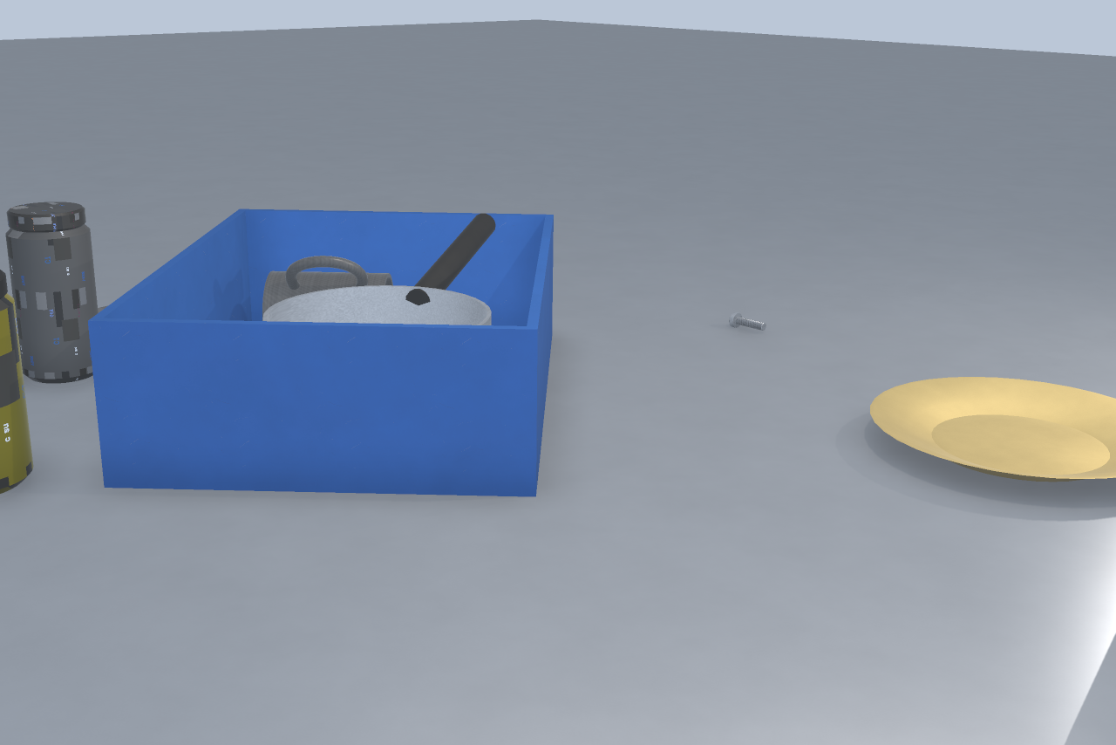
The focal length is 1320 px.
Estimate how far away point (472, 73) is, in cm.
398.6
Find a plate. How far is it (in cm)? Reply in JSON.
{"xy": [1004, 426], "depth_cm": 105.1}
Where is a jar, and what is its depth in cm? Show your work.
Position in the image: (52, 289)
Opposite edges: (45, 202), (62, 382)
Size in pixels = √((62 − 45)² + (382 − 202)²) = 181 px
True size ≈ 15.2 cm
Depth = focal length × true size ÷ size in pixels = 1320 × 15.2 ÷ 181 = 110.9 cm
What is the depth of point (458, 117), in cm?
295.5
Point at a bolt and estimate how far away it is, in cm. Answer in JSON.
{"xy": [745, 322], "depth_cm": 131.8}
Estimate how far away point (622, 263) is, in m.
1.595
